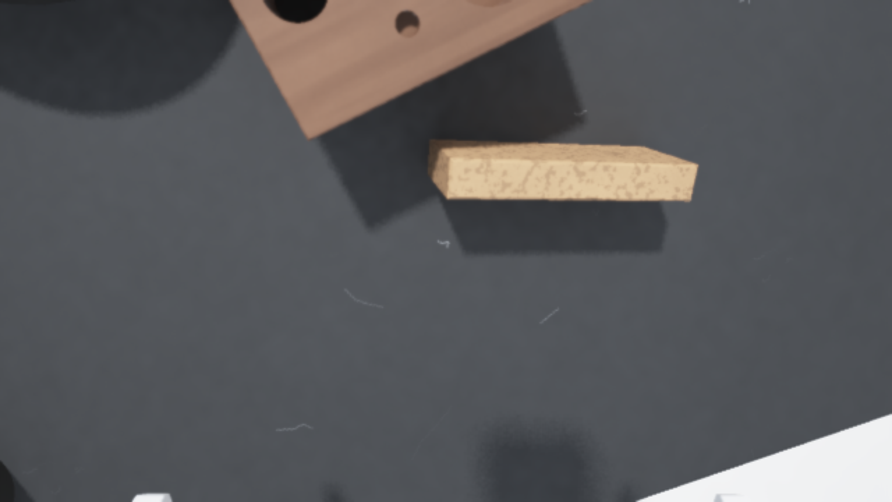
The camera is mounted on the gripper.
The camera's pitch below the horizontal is 66 degrees.
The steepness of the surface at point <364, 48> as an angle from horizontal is 0 degrees.
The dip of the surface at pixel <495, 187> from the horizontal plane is 0 degrees.
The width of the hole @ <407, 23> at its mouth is 0.2 inches.
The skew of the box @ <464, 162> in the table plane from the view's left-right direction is 4 degrees.
